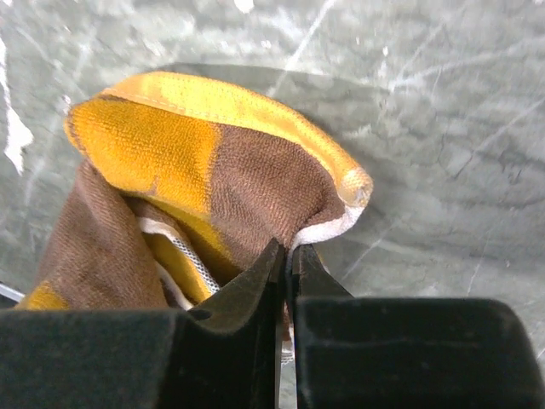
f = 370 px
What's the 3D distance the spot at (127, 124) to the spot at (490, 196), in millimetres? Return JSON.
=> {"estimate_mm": 143}
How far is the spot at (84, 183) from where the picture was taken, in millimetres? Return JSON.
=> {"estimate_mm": 168}
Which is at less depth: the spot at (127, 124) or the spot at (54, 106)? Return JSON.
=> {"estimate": "spot at (127, 124)"}
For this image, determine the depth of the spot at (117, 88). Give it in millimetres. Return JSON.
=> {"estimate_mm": 155}
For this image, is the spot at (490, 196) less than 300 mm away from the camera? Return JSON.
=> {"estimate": true}
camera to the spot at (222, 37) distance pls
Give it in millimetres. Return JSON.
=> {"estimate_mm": 145}
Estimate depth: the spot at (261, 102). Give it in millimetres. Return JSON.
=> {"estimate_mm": 139}
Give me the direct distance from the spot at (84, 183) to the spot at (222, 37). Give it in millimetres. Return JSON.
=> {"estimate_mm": 86}
